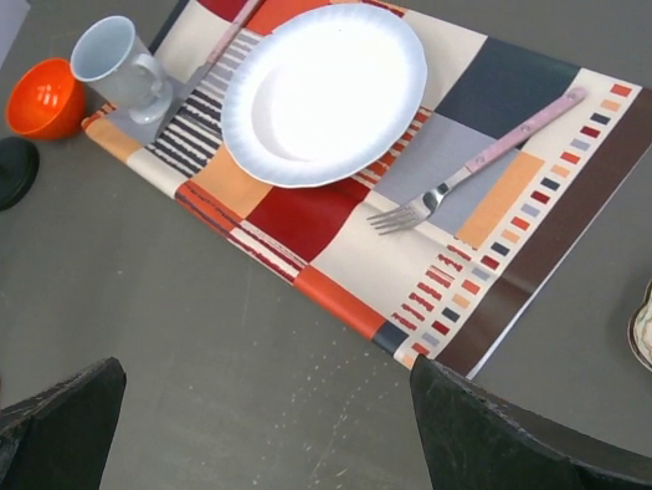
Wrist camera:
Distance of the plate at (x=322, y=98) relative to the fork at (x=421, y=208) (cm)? 16.3 centimeters
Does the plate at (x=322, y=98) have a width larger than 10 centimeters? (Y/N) Y
